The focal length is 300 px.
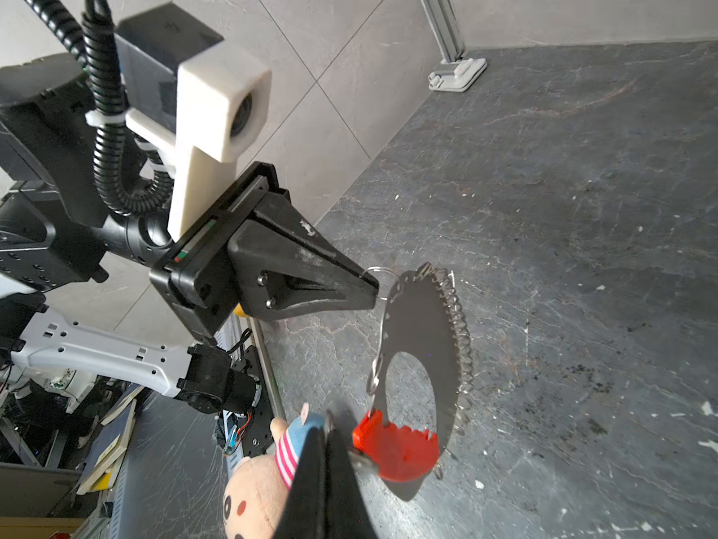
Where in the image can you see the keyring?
(420, 322)

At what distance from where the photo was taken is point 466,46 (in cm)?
69.7

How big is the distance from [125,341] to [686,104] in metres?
0.731

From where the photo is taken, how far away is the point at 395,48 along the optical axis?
67.9 centimetres

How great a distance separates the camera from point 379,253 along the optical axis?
1.753 ft

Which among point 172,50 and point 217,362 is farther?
point 217,362

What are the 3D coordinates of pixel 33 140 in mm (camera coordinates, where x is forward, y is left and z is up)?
(130, 159, 59)

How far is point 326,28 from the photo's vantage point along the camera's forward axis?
59.7 cm

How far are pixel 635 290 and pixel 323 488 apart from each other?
36.5 centimetres

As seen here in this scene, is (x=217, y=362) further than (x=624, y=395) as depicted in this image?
Yes

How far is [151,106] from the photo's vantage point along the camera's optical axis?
0.350ft

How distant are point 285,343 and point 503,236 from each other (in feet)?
1.305

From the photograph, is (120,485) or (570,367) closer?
(570,367)

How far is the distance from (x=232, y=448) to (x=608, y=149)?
675 mm

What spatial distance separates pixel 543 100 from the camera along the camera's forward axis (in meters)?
0.489

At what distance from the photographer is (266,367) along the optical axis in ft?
1.805

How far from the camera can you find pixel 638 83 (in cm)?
41.7

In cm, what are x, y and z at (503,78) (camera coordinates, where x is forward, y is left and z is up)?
(56.7, -25.1, 31.7)
